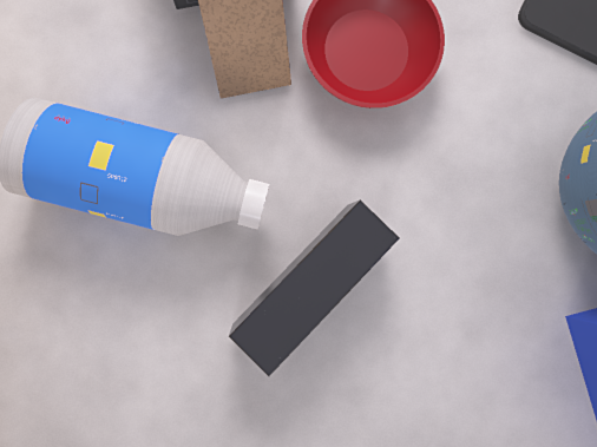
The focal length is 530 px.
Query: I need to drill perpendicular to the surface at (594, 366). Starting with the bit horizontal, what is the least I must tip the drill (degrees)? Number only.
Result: 0
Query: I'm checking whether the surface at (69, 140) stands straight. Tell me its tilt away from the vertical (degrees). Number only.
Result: 77
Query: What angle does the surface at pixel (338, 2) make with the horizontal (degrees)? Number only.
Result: 50
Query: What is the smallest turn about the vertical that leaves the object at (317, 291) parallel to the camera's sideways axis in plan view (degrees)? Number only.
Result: 46
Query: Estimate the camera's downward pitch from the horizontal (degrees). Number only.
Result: 86
